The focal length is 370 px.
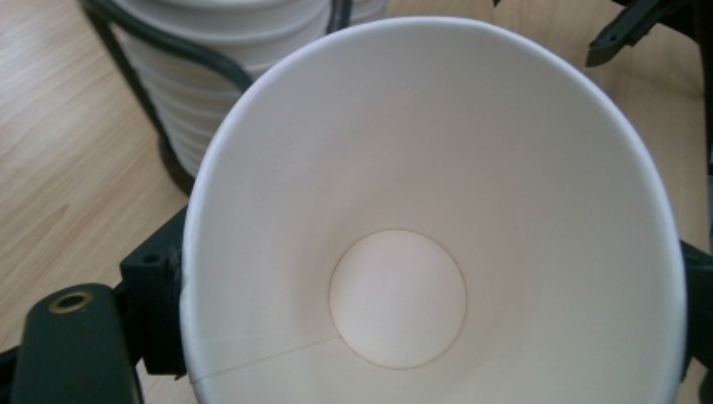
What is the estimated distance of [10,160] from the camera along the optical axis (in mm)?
217

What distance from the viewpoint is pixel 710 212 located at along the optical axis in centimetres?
30.2

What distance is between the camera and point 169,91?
0.153 m

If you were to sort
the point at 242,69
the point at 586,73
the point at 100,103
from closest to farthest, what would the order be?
the point at 242,69
the point at 100,103
the point at 586,73

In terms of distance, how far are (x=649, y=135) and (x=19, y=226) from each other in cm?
48.3

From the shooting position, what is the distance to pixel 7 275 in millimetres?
190

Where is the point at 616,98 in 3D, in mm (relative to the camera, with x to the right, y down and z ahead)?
(251, -100, 350)

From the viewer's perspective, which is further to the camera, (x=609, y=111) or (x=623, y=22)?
(x=623, y=22)

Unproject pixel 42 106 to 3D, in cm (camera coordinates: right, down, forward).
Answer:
(-20.5, -6.2, 23.7)

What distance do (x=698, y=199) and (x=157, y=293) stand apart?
408mm

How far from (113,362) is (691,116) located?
0.491 m

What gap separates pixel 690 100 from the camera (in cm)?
37.2

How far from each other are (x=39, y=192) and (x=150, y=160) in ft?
0.200

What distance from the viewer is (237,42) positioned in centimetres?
12.4

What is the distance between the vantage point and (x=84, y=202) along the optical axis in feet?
0.700

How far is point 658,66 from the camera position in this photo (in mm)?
388

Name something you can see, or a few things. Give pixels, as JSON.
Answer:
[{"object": "cup", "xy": [438, 228]}]

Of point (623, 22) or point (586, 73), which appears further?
point (586, 73)
